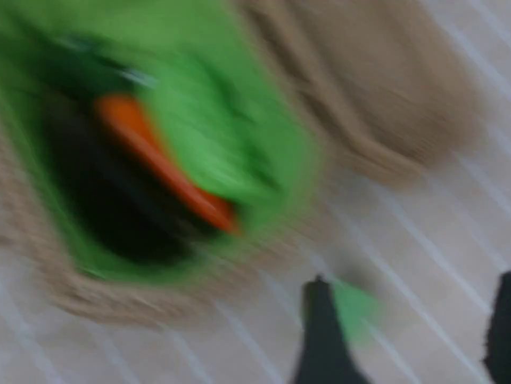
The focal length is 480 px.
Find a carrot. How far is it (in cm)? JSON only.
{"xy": [162, 160], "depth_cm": 31.6}
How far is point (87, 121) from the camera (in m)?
0.34
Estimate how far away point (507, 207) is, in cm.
38.9
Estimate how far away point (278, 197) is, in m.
0.30
